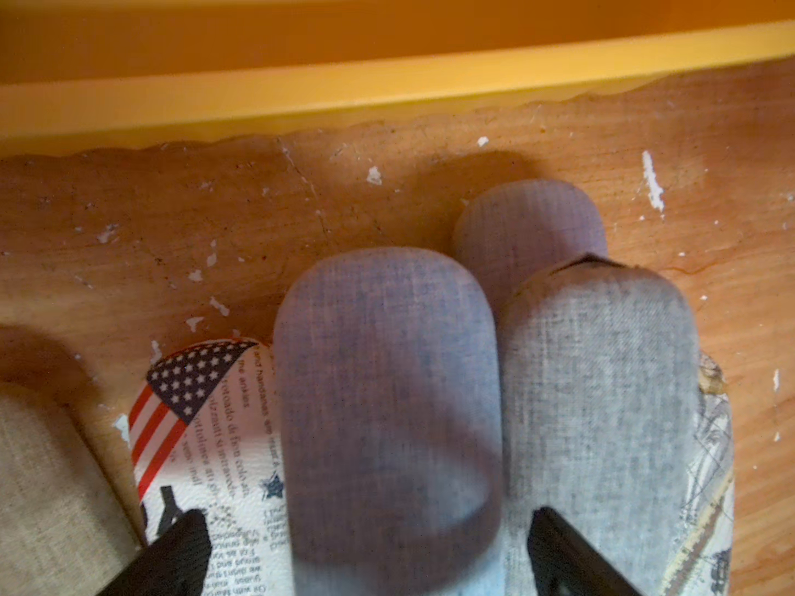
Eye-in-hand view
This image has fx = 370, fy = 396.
gripper advance to level with the light blue case seen at (390,426) - 0.9 centimeters
the light blue case seen at (390,426) left/right from fingers - right 0.6 centimeters
up-down alignment to the light blue case seen at (390,426), tool frame - up 2.4 centimeters
